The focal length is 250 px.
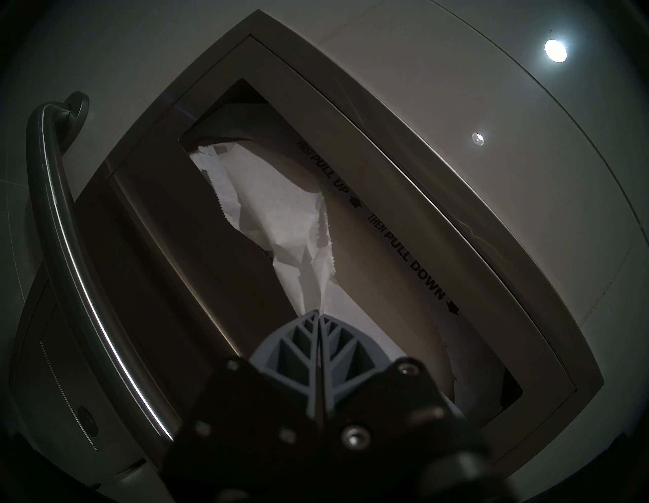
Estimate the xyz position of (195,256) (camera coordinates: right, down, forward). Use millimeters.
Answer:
(-97, 6, 188)

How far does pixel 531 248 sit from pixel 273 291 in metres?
0.18

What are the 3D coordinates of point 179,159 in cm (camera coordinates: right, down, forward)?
(-11.8, -7.6, 19.5)

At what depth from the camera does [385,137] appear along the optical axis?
0.545 ft

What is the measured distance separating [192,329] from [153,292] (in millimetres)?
48

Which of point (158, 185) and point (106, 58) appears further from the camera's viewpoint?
point (106, 58)

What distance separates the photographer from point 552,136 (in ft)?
0.49

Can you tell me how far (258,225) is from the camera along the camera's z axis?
0.503 ft

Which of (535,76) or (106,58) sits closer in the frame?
(535,76)

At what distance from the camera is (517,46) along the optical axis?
6.19 inches

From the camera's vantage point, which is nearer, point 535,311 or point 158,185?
point 535,311

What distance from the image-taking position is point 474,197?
0.15 m

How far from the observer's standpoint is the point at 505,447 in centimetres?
13.5

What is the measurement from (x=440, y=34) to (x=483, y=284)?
7.93 inches

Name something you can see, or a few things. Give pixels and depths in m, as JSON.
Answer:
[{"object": "toilet seat cover", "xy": [281, 239], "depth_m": 0.139}]

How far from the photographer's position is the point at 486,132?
160mm

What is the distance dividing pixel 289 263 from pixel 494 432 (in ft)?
0.59

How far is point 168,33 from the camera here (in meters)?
0.22
